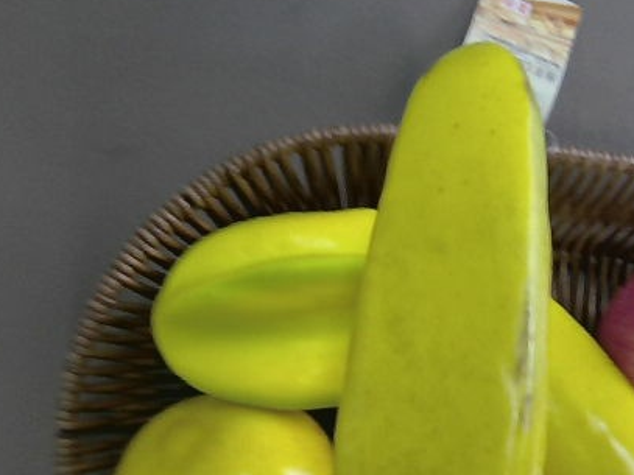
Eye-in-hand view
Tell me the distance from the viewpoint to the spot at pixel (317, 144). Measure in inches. It's 10.0in away.
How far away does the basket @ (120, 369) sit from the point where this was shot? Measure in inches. Around 10.3in.
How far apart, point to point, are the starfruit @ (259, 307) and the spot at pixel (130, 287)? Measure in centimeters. About 5.3cm, straight-line.
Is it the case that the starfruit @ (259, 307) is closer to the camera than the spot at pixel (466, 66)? no
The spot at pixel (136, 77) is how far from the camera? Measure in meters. Somewhere near 0.298m.
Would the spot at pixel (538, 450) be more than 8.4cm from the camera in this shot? yes
